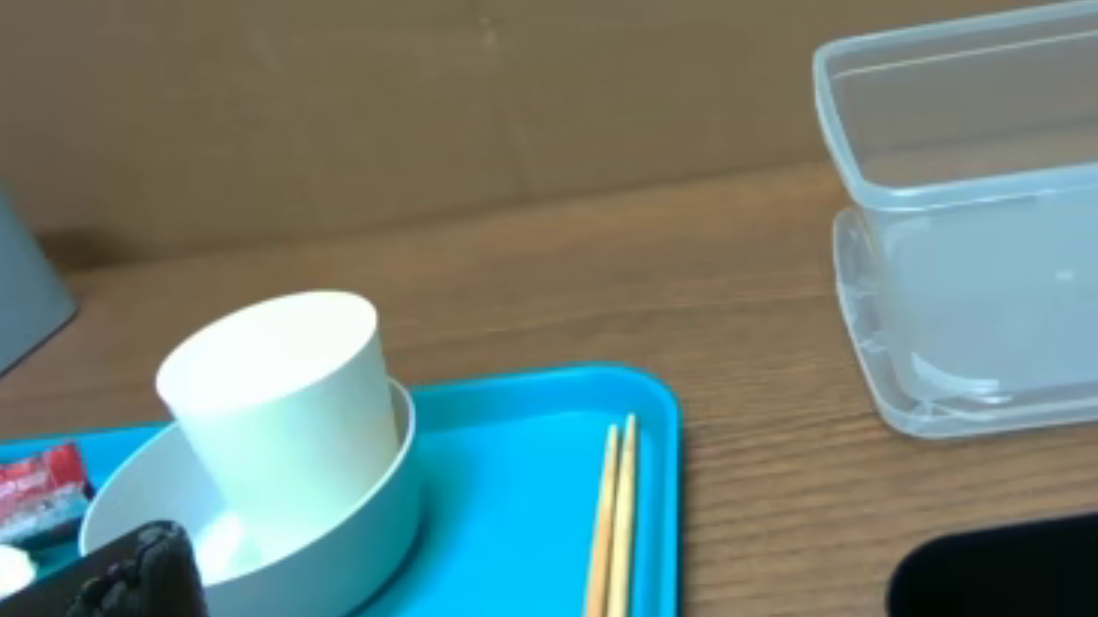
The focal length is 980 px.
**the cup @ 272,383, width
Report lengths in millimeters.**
about 67 millimeters

